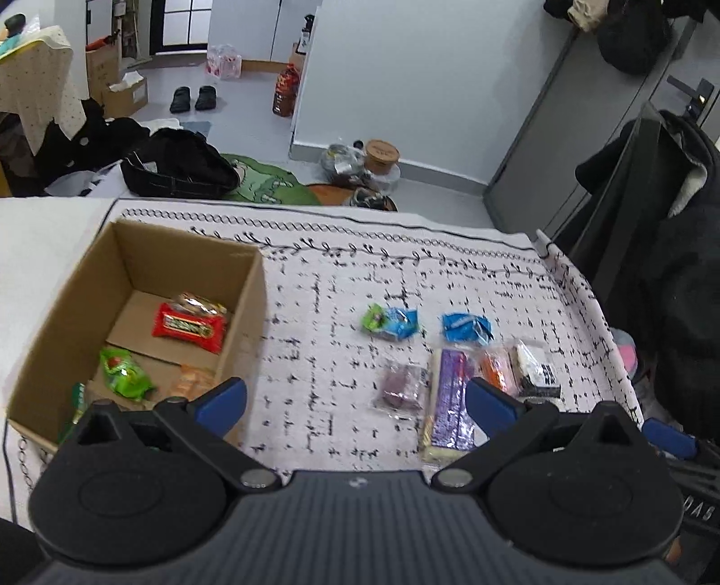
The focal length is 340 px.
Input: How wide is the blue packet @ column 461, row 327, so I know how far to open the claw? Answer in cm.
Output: 3.1
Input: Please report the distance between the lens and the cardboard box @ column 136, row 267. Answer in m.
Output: 0.281
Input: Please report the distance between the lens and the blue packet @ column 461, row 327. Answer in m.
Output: 0.356
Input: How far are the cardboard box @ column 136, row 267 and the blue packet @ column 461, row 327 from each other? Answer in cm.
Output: 34.9
